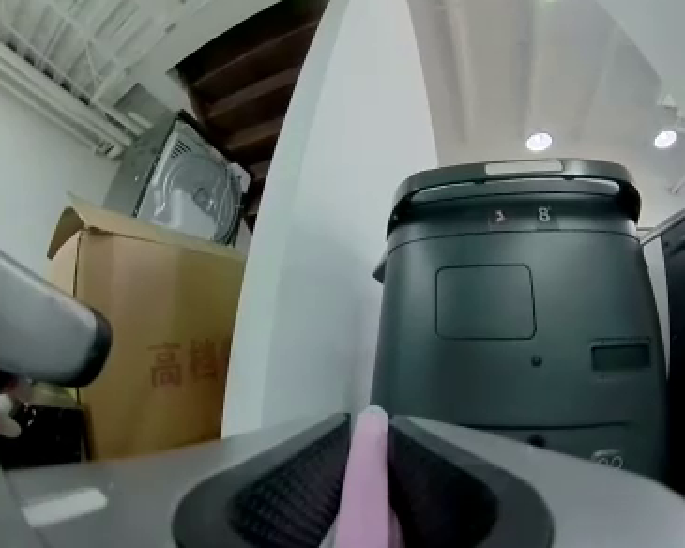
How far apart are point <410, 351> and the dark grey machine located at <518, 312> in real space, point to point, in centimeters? The distance of point <410, 351> from the dark grey machine located at <518, 312> is about 18.2 cm.
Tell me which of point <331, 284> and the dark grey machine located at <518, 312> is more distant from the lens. Of point <331, 284> and the dark grey machine located at <518, 312>, the camera is farther from point <331, 284>.
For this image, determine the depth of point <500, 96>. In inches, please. In camera coordinates, point <500, 96> has a depth of 167.3 in.
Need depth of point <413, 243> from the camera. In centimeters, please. Along the camera's viewing axis, point <413, 243> is 50.8 cm out.
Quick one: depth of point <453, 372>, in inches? Seen from the camera, point <453, 372> lies at a depth of 15.4 in.
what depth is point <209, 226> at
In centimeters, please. The camera is separated from point <209, 226> by 133.6 cm.
